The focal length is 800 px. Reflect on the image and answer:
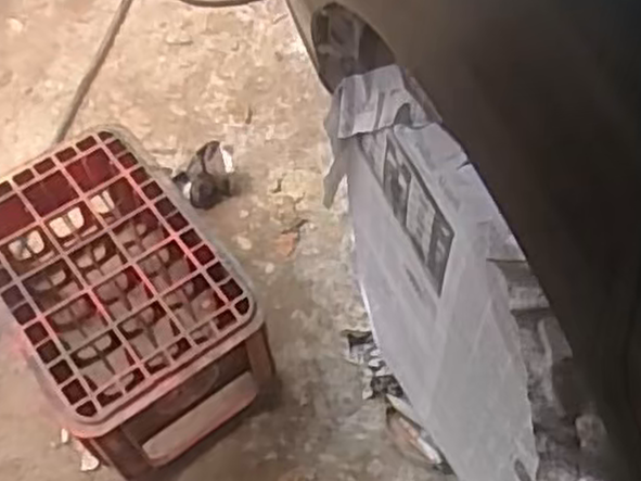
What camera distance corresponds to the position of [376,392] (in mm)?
1182

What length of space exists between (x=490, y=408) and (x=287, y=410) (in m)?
0.46

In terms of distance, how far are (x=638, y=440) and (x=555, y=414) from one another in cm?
10.0

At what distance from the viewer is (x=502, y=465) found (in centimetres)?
85.5

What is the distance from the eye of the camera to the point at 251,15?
1572 mm

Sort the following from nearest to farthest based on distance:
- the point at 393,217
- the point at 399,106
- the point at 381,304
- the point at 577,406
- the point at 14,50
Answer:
the point at 577,406 < the point at 399,106 < the point at 393,217 < the point at 381,304 < the point at 14,50

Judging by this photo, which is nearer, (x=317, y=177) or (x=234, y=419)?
(x=234, y=419)

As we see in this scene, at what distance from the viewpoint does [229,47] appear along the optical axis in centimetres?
154.4

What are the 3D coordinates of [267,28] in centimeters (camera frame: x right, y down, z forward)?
(-10.1, -40.6, 154.7)

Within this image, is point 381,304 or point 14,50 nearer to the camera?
point 381,304

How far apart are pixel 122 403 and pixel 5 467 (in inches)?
12.29

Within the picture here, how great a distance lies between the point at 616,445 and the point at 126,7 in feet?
4.45

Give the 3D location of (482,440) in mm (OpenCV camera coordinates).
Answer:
(178, 220, 880)

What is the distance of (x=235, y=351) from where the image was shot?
0.99 m

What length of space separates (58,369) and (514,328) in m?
0.56

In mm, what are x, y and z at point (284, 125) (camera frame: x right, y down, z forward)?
(-63, -206, 1445)

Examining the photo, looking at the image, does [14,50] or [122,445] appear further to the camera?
[14,50]

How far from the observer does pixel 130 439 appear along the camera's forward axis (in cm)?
102.6

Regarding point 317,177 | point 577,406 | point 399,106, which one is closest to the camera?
point 577,406

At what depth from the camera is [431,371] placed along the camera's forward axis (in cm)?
104.4

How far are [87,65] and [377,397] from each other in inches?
34.97

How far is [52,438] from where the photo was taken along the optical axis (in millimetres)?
1172

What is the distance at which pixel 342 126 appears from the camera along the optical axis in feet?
2.95
